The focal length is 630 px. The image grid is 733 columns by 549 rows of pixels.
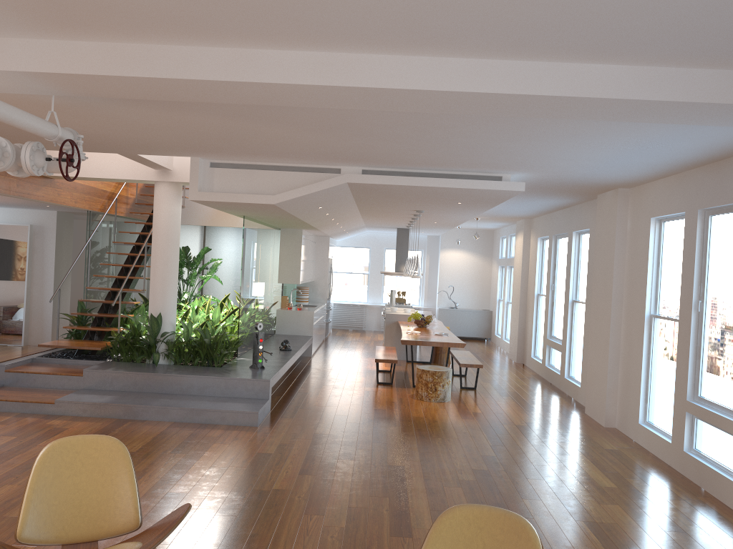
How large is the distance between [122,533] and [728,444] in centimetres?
449

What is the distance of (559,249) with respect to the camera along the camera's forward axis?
10129mm

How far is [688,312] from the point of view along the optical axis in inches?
221

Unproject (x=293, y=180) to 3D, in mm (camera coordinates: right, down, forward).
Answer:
(-756, -979, 6604)

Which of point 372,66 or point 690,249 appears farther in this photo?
point 690,249

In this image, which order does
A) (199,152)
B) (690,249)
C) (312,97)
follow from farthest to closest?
1. (199,152)
2. (690,249)
3. (312,97)

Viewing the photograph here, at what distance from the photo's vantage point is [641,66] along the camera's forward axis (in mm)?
3274

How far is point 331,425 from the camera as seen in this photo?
6.62 metres

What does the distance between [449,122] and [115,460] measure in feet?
9.68

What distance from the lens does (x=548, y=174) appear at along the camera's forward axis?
6.39m

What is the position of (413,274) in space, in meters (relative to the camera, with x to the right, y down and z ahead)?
(0.68, -0.01, 9.24)

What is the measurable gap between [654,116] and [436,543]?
103 inches

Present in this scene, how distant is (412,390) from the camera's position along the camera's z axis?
872cm

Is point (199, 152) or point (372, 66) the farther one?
point (199, 152)

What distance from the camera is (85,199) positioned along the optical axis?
8.85 meters

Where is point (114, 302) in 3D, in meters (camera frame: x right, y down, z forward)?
(-3.14, 0.35, 7.90)

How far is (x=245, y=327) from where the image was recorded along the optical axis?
8.82 meters

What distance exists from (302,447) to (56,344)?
375cm

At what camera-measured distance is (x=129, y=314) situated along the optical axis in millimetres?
8741

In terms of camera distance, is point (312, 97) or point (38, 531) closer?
point (38, 531)

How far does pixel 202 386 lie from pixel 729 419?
509cm

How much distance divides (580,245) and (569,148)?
14.4 feet

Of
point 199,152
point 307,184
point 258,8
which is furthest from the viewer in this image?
point 307,184
